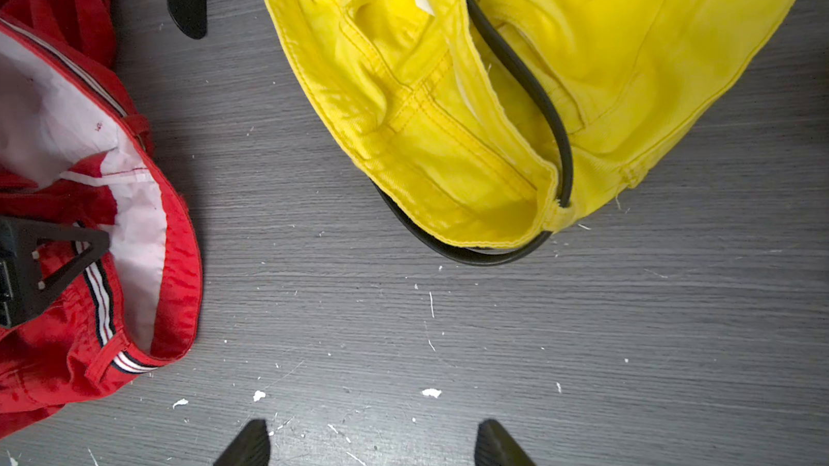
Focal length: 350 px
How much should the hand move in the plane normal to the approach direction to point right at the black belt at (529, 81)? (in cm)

To line the gripper up with the black belt at (529, 81) in its own frame, it should move 7.9 cm right and 7.5 cm up.

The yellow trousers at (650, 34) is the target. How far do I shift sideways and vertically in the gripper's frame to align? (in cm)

The sideways and vertical offset from the gripper's axis to the yellow trousers at (650, 34) is 14.8 cm right and 9.6 cm up.

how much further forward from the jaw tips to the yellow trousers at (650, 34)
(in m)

Roughly 0.155 m.

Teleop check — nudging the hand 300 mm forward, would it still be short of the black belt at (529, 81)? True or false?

false

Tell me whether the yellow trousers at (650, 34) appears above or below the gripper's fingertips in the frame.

The yellow trousers at (650, 34) appears above the gripper's fingertips in the frame.

